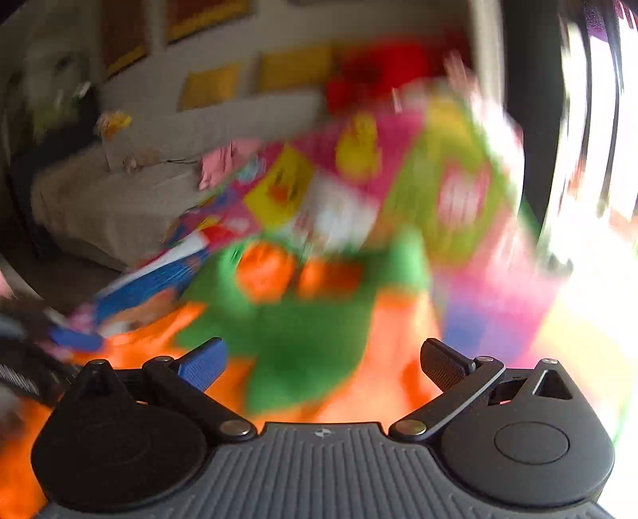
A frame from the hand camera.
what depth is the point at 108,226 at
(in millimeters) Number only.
1021
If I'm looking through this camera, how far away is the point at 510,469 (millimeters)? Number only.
38
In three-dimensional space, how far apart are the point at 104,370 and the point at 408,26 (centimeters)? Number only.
145.6
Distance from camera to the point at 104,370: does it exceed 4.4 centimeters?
Yes
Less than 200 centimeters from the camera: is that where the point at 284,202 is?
Yes
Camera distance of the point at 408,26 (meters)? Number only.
0.932
